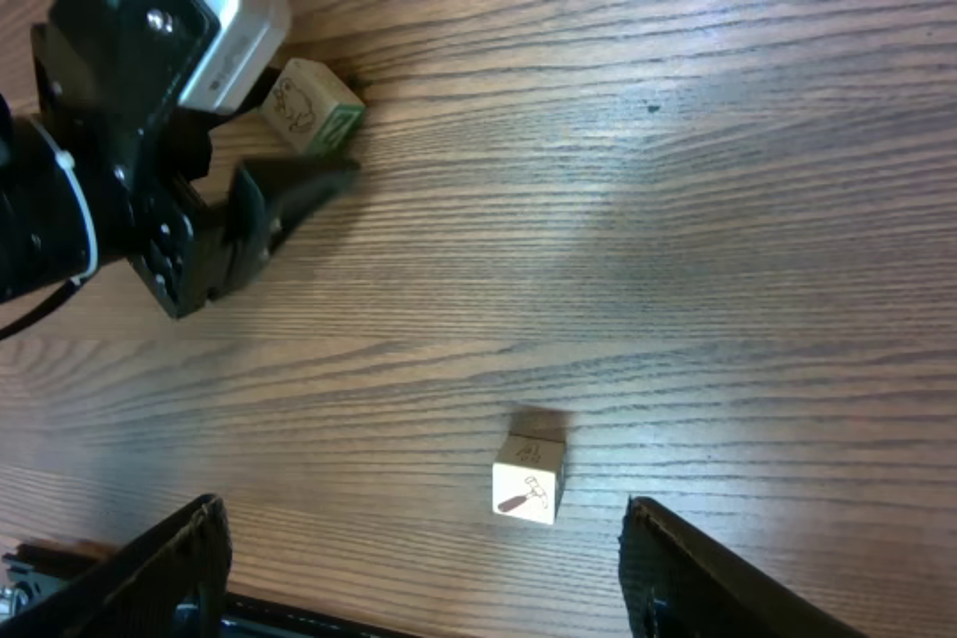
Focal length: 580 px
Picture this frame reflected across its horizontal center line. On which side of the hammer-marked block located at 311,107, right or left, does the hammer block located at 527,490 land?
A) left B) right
B) right

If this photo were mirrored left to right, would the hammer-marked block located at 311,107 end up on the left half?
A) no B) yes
A) no

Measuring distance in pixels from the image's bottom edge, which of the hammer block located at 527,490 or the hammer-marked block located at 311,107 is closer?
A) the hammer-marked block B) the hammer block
B) the hammer block

